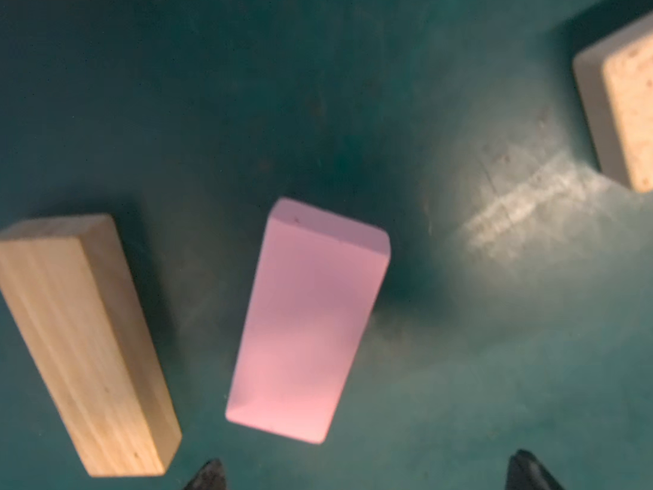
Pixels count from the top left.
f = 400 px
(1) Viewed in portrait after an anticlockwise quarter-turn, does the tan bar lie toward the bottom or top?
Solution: bottom
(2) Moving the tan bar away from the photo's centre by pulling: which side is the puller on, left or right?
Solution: left
